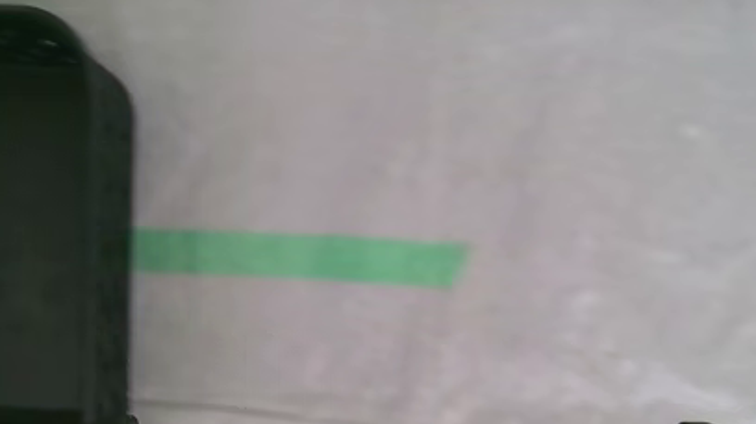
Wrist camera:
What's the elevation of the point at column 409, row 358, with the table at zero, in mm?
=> about 0 mm
